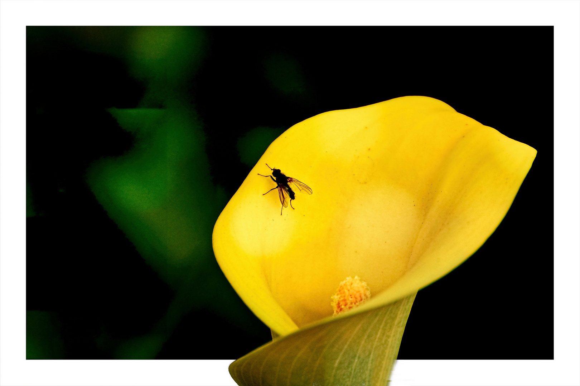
the fly observed depth ... 11.6cm
length of the fly ... 1.2cm
true width of the fly ... 0.8cm
